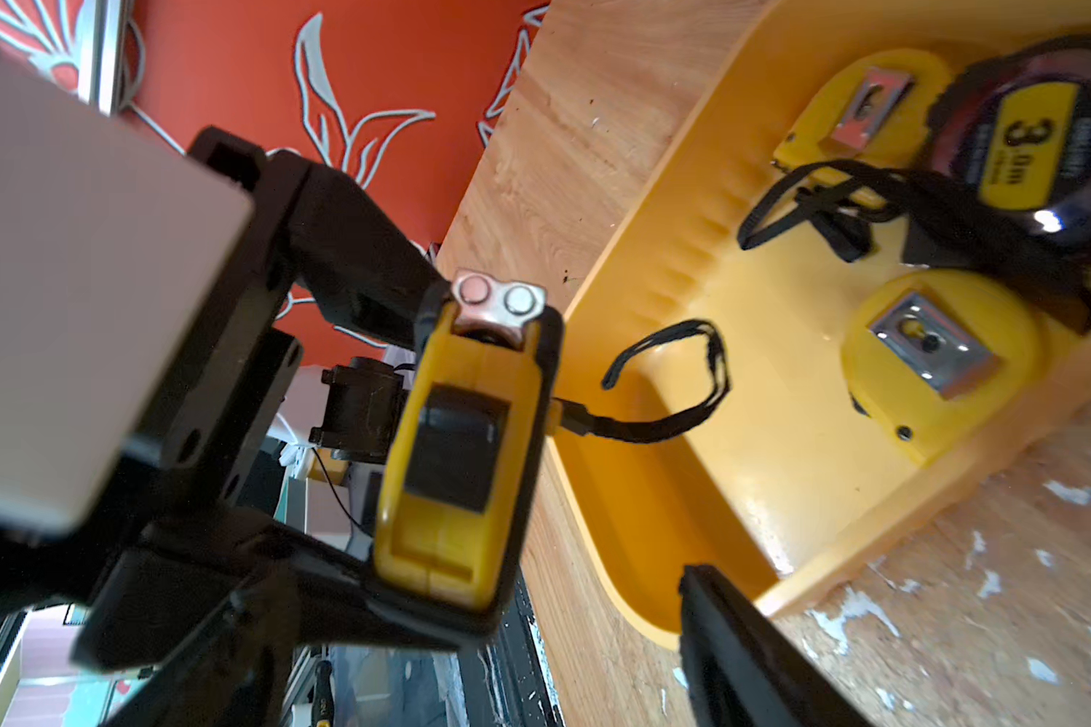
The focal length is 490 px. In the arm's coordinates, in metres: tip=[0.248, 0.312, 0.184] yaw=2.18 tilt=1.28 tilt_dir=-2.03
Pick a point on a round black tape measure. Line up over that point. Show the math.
Round black tape measure: at (1060, 128)
Going straight down, the gripper lands at: (498, 594)
Offset right in the image: about 0.094 m
Offset up in the image: about 0.110 m
Image right, in the arm's axes = (cos(yaw), sin(yaw)) = (cos(2.18), sin(2.18)) = (-0.572, 0.820)
Image up, in the arm's axes = (-sin(yaw), cos(yaw)) = (-0.820, -0.572)
Move = offset right * image right + offset up * image up = 0.094 * (-0.572, 0.820) + 0.110 * (-0.820, -0.572) = (-0.144, 0.014) m
Target = tip + move = (0.248, 0.312) + (-0.144, 0.014) = (0.104, 0.326) m
Distance to move = sqrt((-0.144)^2 + 0.014^2) = 0.145 m
Lined up to begin with (within 0.02 m)? 0.145 >= 0.02, so no
